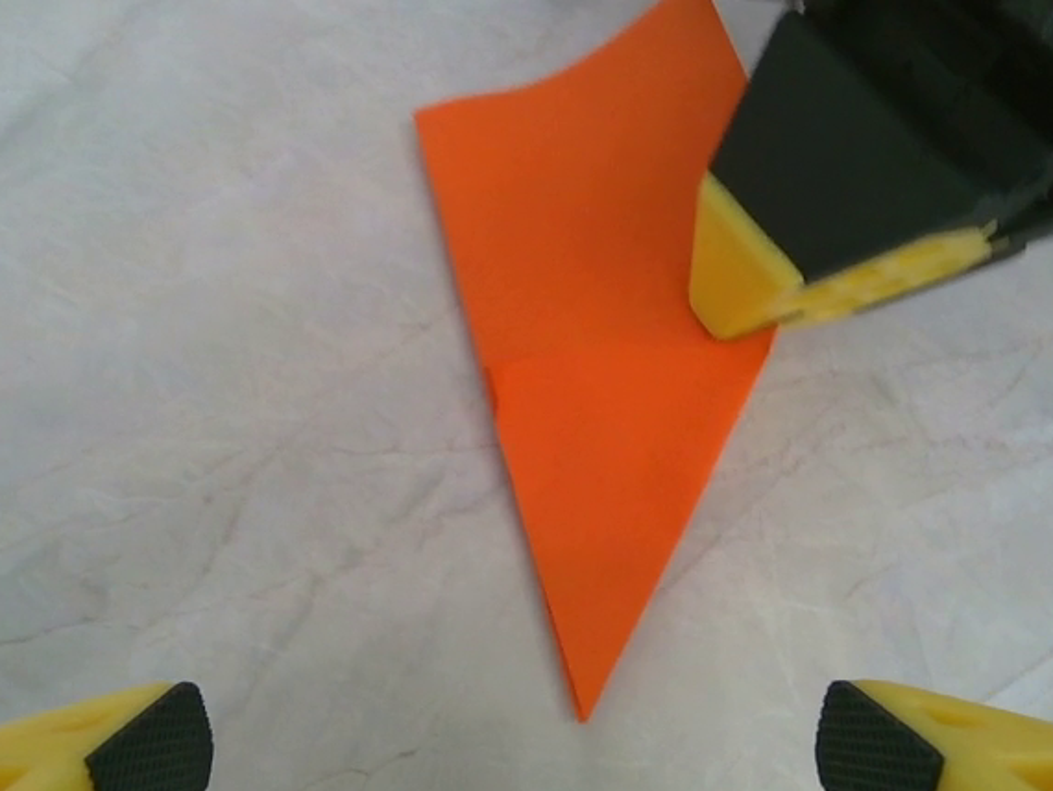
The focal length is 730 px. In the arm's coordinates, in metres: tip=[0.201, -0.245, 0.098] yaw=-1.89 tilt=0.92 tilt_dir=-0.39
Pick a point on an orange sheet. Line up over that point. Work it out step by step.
Orange sheet: pixel (566, 176)
Going straight down, the gripper lands at: (478, 757)
Offset right in the picture ≈ 0.025 m
Offset up in the picture ≈ 0.172 m
Picture right, in the arm's axes = (cos(yaw), sin(yaw)) = (cos(-1.89), sin(-1.89)) = (-0.314, -0.949)
Picture up, in the arm's axes = (-sin(yaw), cos(yaw)) = (0.949, -0.314)
Move = offset right · picture right + offset up · picture up = 0.025 · (-0.314, -0.949) + 0.172 · (0.949, -0.314) = (0.155, -0.078) m
Target = tip + move = (0.201, -0.245) + (0.155, -0.078) = (0.356, -0.323) m
Length of the move = √(0.155² + (-0.078)²) = 0.174 m
Already lined up (within 0.02 m)? 0.174 ≥ 0.02, so no
